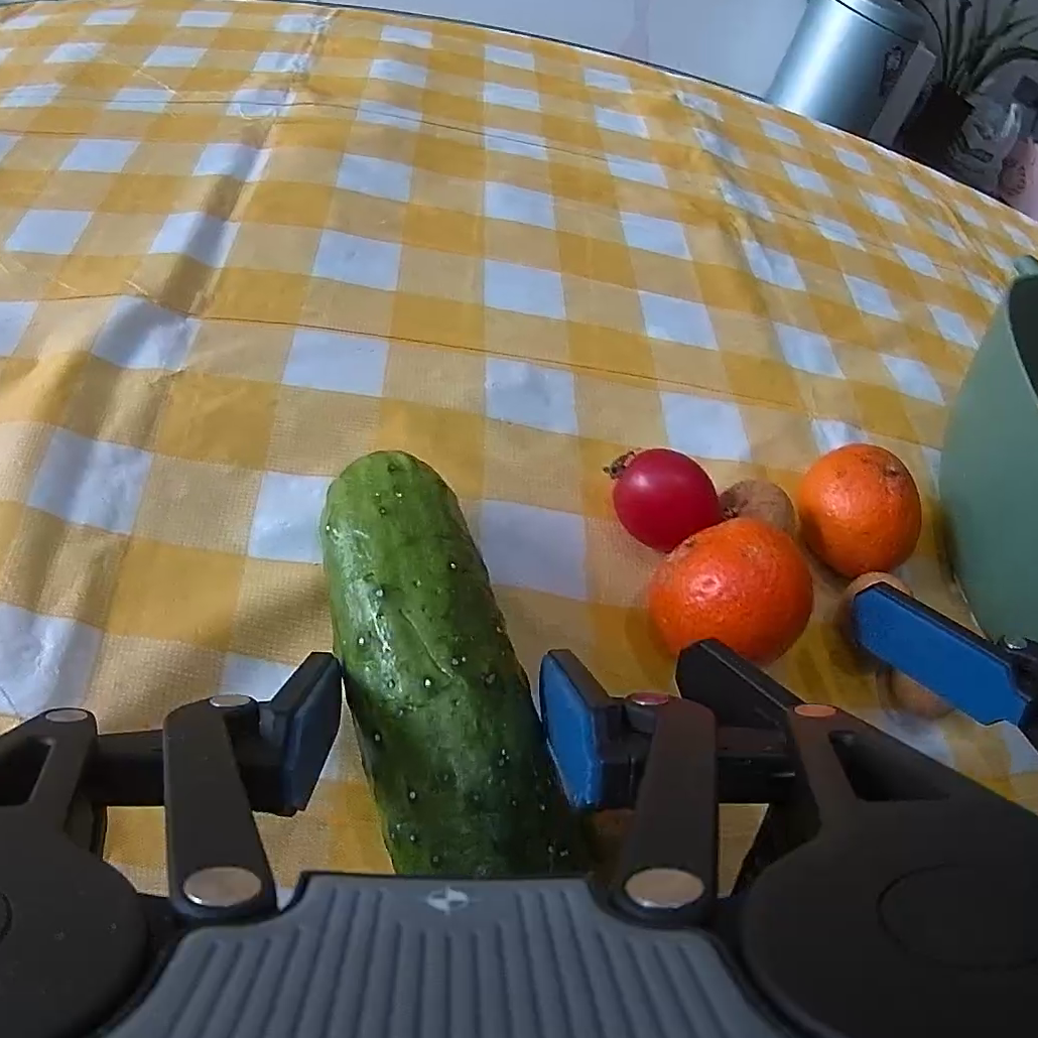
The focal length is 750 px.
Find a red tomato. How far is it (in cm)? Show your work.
Pixel: (663, 496)
Edge pixels: (618, 519), (704, 470)
Apparent size = √((704 - 618)² + (519 - 470)²) = 99 px
Real size ≈ 2.8 cm
Depth = focal length × real size / apparent size = 750 × 2.8 / 99 = 21.2 cm
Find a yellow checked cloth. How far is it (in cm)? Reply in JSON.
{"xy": [25, 328], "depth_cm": 22.0}
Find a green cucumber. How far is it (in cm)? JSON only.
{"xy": [450, 738], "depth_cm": 12.9}
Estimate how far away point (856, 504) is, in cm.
20.6
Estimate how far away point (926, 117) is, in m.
1.500
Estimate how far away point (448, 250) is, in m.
0.278
